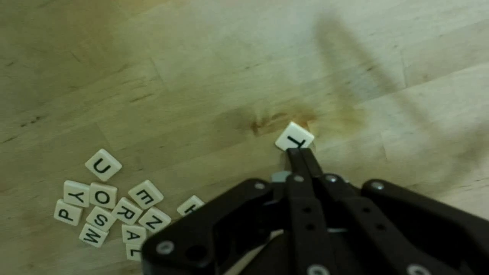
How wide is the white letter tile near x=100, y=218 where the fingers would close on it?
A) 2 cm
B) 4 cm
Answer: A
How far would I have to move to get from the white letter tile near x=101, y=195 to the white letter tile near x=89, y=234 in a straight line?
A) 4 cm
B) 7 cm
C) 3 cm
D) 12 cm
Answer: A
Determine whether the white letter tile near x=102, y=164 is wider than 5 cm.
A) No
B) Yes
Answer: A
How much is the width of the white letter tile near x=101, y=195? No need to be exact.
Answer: 2 cm
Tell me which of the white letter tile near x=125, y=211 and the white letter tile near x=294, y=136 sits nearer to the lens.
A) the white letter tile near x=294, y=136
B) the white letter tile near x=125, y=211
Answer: A
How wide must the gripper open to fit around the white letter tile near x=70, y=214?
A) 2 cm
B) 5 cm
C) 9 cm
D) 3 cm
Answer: A
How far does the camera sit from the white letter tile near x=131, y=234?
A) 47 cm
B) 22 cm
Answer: B
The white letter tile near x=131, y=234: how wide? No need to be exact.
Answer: 2 cm
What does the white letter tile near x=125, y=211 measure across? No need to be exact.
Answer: 2 cm
